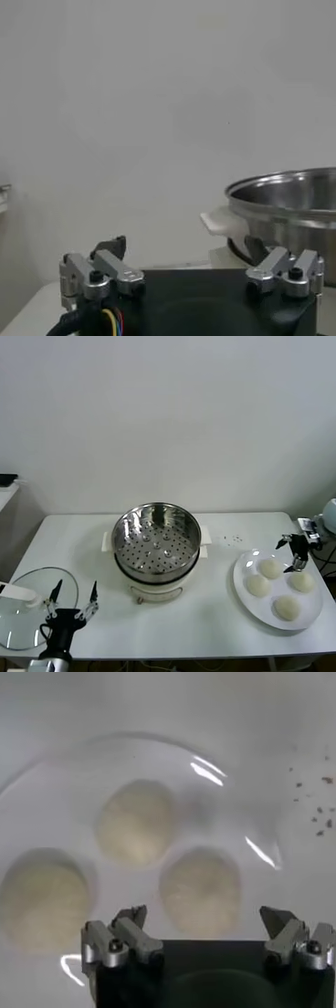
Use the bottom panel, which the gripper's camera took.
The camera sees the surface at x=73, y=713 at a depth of 34.7 cm.
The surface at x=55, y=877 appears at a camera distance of 31.0 cm.
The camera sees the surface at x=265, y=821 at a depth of 34.8 cm.
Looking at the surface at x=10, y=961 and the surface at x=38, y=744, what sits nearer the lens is the surface at x=10, y=961.
